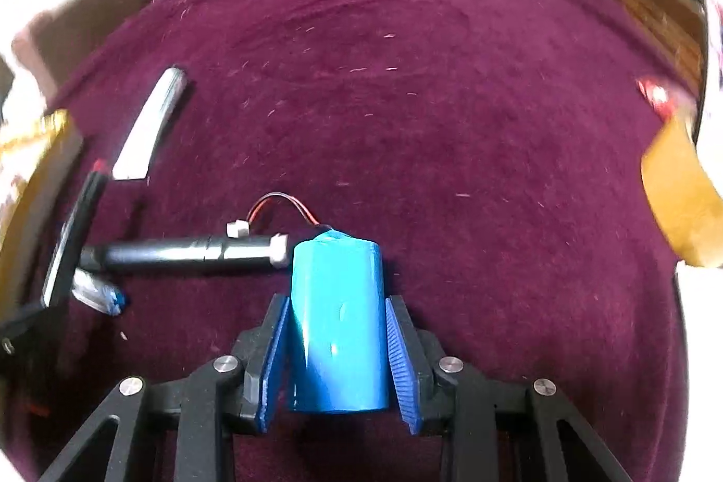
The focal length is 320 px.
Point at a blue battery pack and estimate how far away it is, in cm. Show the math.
Location: (338, 305)
Edges: (293, 321), (384, 322)
Size in the image = √((384 - 293)² + (322 - 321)²) = 91 px
Physical size ≈ 3.2 cm
Depth = focal length · physical size / size in the image = 320 · 3.2 / 91 = 11.3 cm
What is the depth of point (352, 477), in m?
0.098
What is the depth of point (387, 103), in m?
0.191
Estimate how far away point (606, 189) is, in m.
0.140
